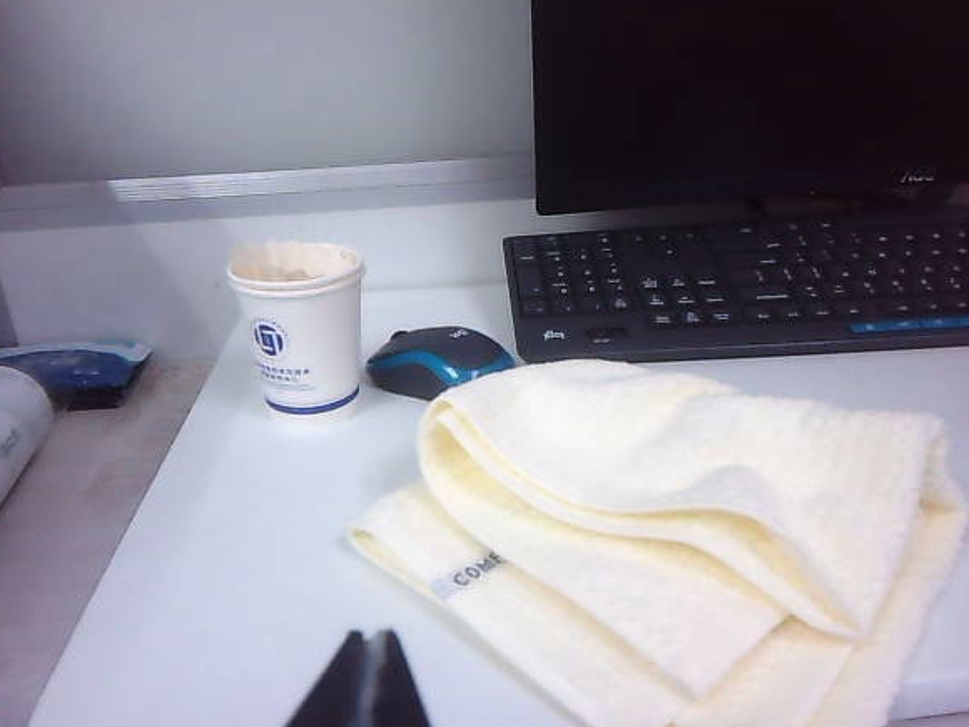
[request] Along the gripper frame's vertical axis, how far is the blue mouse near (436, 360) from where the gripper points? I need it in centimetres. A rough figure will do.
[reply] 15 centimetres down
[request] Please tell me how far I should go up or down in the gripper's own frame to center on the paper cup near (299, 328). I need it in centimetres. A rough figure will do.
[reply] 11 centimetres down
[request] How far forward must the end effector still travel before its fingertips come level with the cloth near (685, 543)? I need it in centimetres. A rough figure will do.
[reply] 15 centimetres
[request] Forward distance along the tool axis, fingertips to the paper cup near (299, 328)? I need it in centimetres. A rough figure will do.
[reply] 29 centimetres
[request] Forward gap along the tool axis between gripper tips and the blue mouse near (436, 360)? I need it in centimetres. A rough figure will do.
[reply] 32 centimetres
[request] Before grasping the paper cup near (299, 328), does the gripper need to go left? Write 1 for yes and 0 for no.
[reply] 1
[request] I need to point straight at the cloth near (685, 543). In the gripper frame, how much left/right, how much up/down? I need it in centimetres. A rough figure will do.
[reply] 10 centimetres to the right, 13 centimetres down
